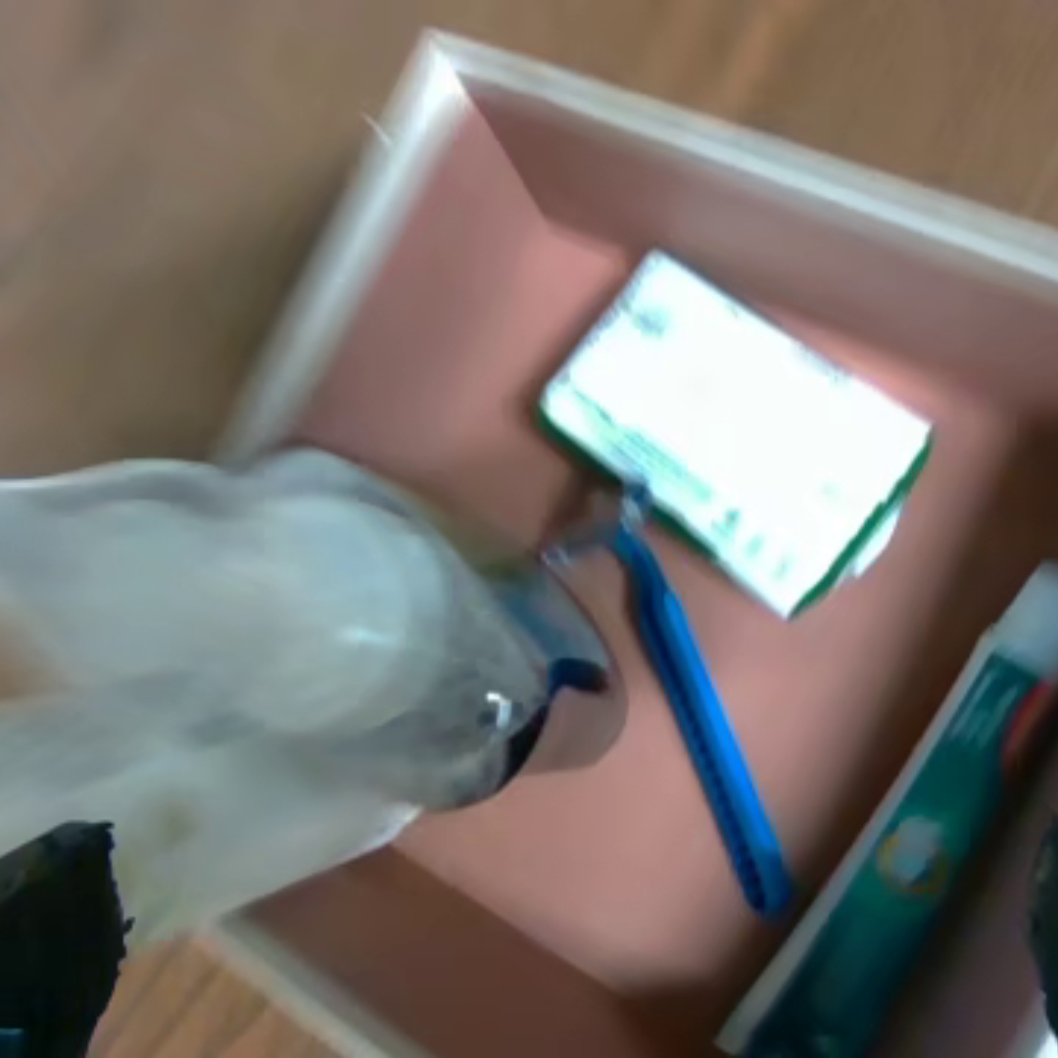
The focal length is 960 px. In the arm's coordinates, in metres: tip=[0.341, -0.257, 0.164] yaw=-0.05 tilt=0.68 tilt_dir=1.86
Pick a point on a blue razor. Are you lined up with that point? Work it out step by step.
Blue razor: at (695, 706)
Where the gripper would land if lowered vertically: (708, 768)
Error right in the picture ≈ -0.004 m
Error up in the picture ≈ 0.017 m
Picture right, in the arm's axes = (cos(yaw), sin(yaw)) = (cos(-0.05), sin(-0.05)) = (0.999, -0.050)
Picture up, in the arm's axes = (-sin(yaw), cos(yaw)) = (0.050, 0.999)
Move = error right × picture right + error up × picture up = -0.004 × (0.999, -0.050) + 0.017 × (0.050, 0.999) = (-0.003, 0.017) m
Target = tip + move = (0.341, -0.257) + (-0.003, 0.017) = (0.338, -0.240) m
Length of the move = √((-0.003)² + 0.017²) = 0.017 m
Lined up (within 0.02 m)? 0.017 < 0.02, so yes
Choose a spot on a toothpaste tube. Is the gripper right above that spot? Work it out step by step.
Toothpaste tube: at (944, 839)
Where the gripper would land if lowered vertically: (708, 768)
Error right in the picture ≈ 0.057 m
Error up in the picture ≈ -0.013 m
Picture right, in the arm's axes = (cos(yaw), sin(yaw)) = (cos(-0.05), sin(-0.05)) = (0.999, -0.050)
Picture up, in the arm's axes = (-sin(yaw), cos(yaw)) = (0.050, 0.999)
Move = error right × picture right + error up × picture up = 0.057 × (0.999, -0.050) + (-0.013) × (0.050, 0.999) = (0.056, -0.016) m
Target = tip + move = (0.341, -0.257) + (0.056, -0.016) = (0.397, -0.273) m
Length of the move = √(0.056² + (-0.016)²) = 0.058 m
Lined up (within 0.02 m)? 0.058 ≥ 0.02, so no
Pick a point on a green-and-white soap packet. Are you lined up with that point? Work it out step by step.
Green-and-white soap packet: at (739, 433)
Where the gripper would land if lowered vertically: (708, 768)
Error right in the picture ≈ 0.011 m
Error up in the picture ≈ 0.085 m
Picture right, in the arm's axes = (cos(yaw), sin(yaw)) = (cos(-0.05), sin(-0.05)) = (0.999, -0.050)
Picture up, in the arm's axes = (-sin(yaw), cos(yaw)) = (0.050, 0.999)
Move = error right × picture right + error up × picture up = 0.011 × (0.999, -0.050) + 0.085 × (0.050, 0.999) = (0.015, 0.084) m
Target = tip + move = (0.341, -0.257) + (0.015, 0.084) = (0.356, -0.173) m
Length of the move = √(0.015² + 0.084²) = 0.085 m
Lined up (within 0.02 m)? 0.085 ≥ 0.02, so no
